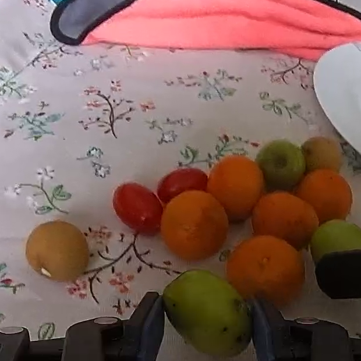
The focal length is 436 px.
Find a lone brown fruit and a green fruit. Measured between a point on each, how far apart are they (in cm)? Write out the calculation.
Lone brown fruit: at (56, 250), depth ~ 17.9 cm
Green fruit: at (207, 319), depth ~ 13.8 cm
Gap across the image ~ 6.8 cm
Depth gap = 17.9 - 13.8 = 4.1 cm
Straight-line distance = sqrt(gap across the image**2 + depth gap**2) = sqrt(6.8**2 + 4.1**2) = 7.9 cm
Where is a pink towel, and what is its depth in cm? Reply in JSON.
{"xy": [233, 16], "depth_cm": 34.9}
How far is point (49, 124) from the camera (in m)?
0.264
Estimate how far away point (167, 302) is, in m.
0.146
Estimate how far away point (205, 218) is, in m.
0.195
